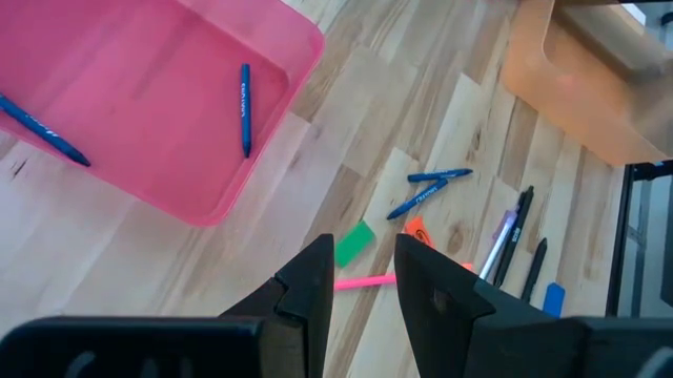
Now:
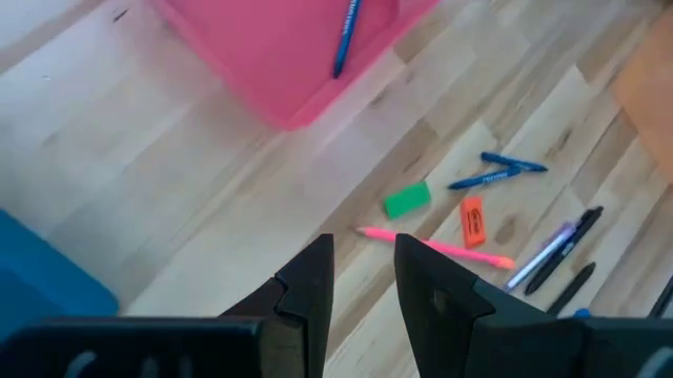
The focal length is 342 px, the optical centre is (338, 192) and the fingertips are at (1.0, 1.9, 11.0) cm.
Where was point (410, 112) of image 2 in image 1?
[329, 163]
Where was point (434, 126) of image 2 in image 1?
[355, 168]
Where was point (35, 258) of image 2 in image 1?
out of view
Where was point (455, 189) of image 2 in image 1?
[394, 218]
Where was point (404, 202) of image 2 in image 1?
[350, 246]
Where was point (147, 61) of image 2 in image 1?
[56, 202]
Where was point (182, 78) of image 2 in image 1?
[97, 207]
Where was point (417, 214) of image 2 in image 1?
[367, 253]
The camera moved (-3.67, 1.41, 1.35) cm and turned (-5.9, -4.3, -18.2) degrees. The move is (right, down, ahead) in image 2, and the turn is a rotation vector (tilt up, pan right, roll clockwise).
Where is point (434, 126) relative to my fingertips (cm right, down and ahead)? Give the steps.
In image 1: (355, 168)
Lens distortion: small
Corrected for the turn = (355, 168) rotated by (5.9, 4.3, 18.2) degrees = (393, 143)
Disparity in x = 393 - 434 = -41 px
Pixels from centre = 393 - 338 = 55 px
Depth = (focal length * move right - pixels from centre * move ahead) / disparity = (342 * (-3.67) - 55 * 1.35) / (-41) = (-1255.14 - 74.25) / (-41) = -1329.39 / (-41) = 32.4 cm
Right of the camera = (x - centre x) * depth / focal length = (434 - 338) * 32.4 / 342 = 9.1 cm
Down from the camera = (y - centre y) * depth / focal length = (126 - 192) * 32.4 / 342 = -6.3 cm
From the fingertips = (right, down, depth) - fingertips = (9.1, -6.3, 32.4) - (1.0, 1.9, 11.0) = (8.1, -8.2, 21.4) cm
Would the fingertips close on that exact spot? no
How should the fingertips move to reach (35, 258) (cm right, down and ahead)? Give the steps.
In image 1: out of view, so can't triangulate
Depth ~ 19.5 cm
Right of the camera ~ -17.6 cm
Down from the camera ~ 3.9 cm
From the fingertips = (right, down, depth) - fingertips = (-17.6, 3.9, 19.5) - (1.0, 1.9, 11.0) = (-18.6, 2.0, 8.5) cm
Would the fingertips close on that exact spot? no
